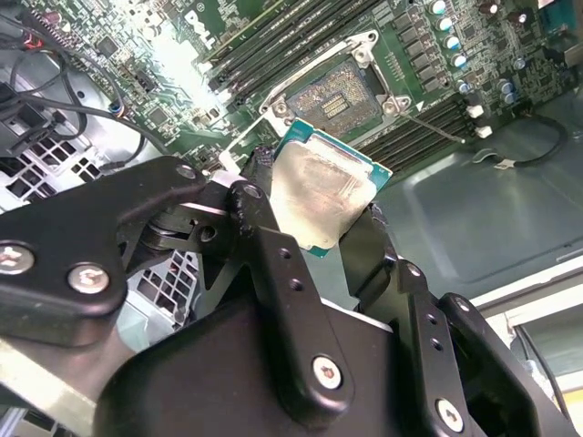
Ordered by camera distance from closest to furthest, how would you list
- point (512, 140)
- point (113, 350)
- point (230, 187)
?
point (113, 350), point (230, 187), point (512, 140)

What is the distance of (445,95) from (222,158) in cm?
17.7

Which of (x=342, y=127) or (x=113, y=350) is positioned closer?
(x=113, y=350)

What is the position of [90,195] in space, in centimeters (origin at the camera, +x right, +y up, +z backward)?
(-4.3, 0.5, -7.7)

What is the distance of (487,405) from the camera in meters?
0.090

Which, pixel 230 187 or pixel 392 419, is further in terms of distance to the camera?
pixel 230 187

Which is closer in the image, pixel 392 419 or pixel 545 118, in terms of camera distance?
pixel 392 419

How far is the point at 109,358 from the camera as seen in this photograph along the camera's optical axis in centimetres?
6.0

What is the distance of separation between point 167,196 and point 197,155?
22.9 cm

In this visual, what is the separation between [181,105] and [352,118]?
0.136m

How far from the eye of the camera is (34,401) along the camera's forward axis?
0.055m

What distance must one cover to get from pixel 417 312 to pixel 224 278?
0.169ft

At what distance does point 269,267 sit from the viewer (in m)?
0.079

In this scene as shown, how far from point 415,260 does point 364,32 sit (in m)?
0.163

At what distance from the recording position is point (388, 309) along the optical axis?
0.105 metres

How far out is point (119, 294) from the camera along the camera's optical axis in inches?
2.42

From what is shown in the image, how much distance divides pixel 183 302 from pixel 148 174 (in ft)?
0.881

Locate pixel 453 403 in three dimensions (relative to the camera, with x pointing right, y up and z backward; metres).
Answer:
(0.032, -0.036, -0.070)

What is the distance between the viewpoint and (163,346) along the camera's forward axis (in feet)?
0.200

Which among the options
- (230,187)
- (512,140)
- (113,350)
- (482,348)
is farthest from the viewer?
(512,140)

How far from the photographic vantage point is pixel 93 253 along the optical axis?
65 millimetres

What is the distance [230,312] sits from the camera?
0.239 feet

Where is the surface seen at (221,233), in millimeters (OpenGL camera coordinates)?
(-20, -5, -108)
